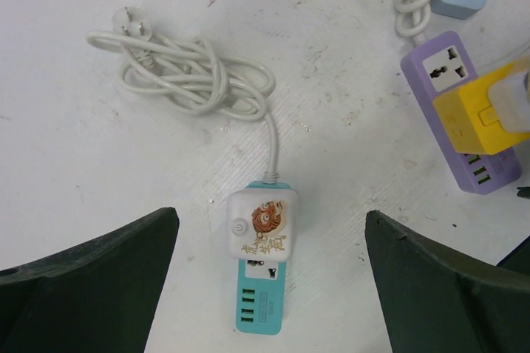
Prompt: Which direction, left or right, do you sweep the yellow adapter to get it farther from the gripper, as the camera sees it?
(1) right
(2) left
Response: (1)

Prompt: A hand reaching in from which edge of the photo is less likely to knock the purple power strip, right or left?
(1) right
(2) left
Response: (2)

